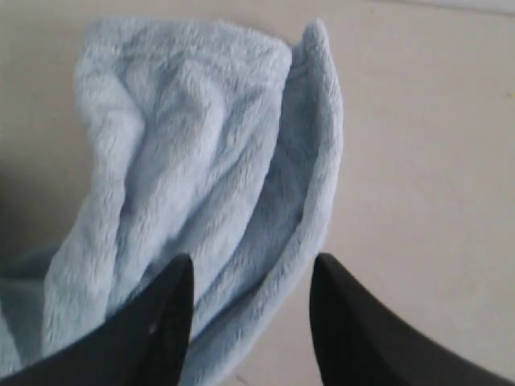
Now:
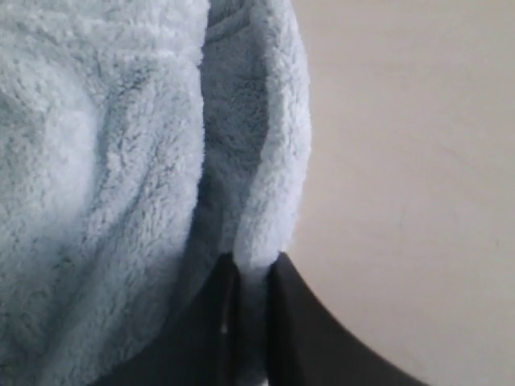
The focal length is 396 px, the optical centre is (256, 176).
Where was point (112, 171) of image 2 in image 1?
[228, 145]
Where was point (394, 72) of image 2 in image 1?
[389, 112]
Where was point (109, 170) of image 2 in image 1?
[226, 144]
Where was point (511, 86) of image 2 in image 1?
[453, 128]
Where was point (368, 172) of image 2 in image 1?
[368, 167]
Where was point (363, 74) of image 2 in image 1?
[370, 111]
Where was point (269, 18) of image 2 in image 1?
[323, 75]
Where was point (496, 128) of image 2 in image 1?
[442, 150]
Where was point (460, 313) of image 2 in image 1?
[411, 249]
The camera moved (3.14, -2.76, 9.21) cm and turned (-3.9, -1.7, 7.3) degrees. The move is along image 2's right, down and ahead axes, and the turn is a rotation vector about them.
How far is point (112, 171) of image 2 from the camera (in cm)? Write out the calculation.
Match in image 1: (228, 145)
Lens distortion: small
Corrected for the turn = (228, 145) rotated by (3.9, 1.7, -7.3) degrees = (234, 121)
Disparity in x = 234 - 112 = 122 px
Pixels from centre = 234 - 256 = -22 px
Depth = (focal length · move right - pixels from centre · move ahead) / disparity = (396 · 3.14 - (-22) · 9.21) / 122 = (1243.44 - (-202.62)) / 122 = 1446.06 / 122 = 11.9 cm
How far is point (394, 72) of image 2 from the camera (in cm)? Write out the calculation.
Match in image 1: (389, 112)
Lens distortion: small
Corrected for the turn = (389, 112) rotated by (3.9, 1.7, -7.3) degrees = (393, 66)
Disparity in y = 66 - 72 = -6 px, too small to triangulate
Depth ≈ 13.6 cm
